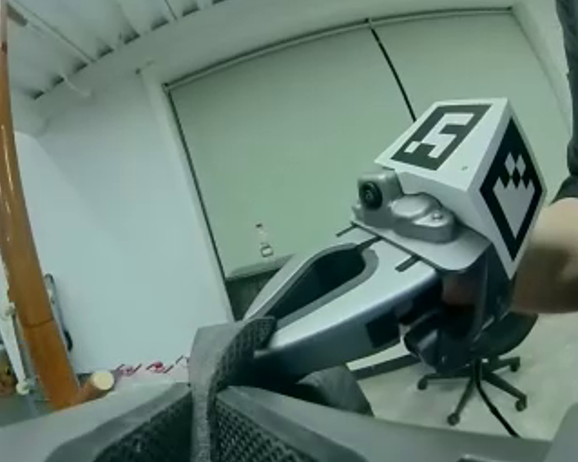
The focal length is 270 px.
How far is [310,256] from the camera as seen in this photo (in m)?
0.186

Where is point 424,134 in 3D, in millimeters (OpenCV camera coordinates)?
(87, -60, 172)

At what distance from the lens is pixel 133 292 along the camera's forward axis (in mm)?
1759

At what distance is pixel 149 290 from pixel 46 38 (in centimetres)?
199.5

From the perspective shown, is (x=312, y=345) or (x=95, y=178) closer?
(x=312, y=345)

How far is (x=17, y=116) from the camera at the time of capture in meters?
1.369

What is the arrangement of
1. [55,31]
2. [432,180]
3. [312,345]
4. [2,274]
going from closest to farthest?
1. [312,345]
2. [432,180]
3. [55,31]
4. [2,274]

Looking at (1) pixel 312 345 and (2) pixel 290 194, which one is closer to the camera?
(1) pixel 312 345

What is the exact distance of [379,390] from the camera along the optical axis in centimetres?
172.4

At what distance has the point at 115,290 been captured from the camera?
1.736m

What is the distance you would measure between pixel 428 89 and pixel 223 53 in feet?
5.412

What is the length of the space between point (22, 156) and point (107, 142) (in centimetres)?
90.5

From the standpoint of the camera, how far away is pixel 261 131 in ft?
6.653

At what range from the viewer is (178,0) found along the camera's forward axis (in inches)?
59.93

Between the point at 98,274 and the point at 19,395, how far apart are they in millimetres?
1689

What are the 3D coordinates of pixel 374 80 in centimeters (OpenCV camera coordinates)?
(71.8, -117.2, 212.2)

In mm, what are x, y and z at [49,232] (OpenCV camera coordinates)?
(-1897, -21, 1647)

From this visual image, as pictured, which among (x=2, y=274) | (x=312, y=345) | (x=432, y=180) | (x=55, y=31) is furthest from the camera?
(x=2, y=274)

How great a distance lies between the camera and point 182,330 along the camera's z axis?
181.4cm

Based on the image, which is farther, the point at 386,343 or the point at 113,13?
the point at 113,13

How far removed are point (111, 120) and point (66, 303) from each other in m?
1.561

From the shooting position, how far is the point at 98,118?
172.4cm

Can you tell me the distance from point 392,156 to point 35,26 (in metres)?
2.201
